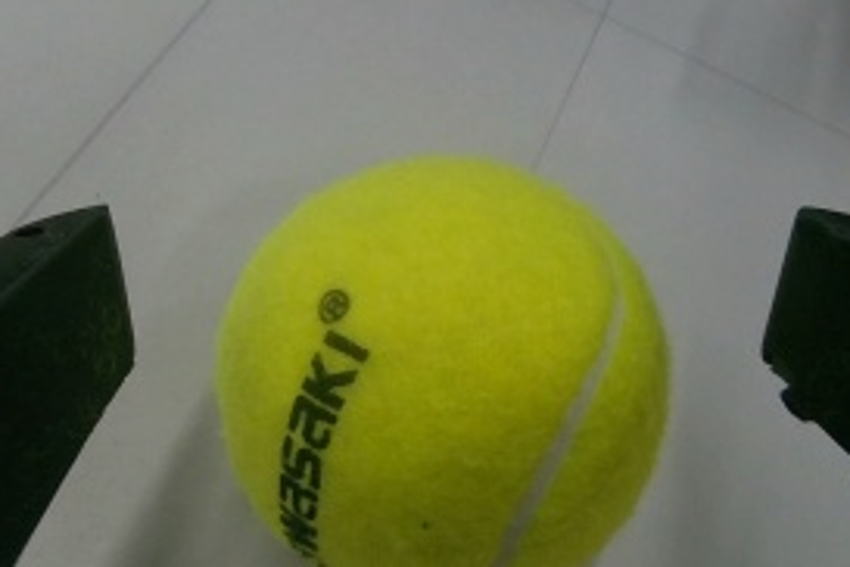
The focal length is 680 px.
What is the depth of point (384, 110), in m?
0.17
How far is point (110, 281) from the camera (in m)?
0.08
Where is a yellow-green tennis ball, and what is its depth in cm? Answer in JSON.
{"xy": [443, 344], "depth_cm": 7.5}
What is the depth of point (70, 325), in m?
0.07
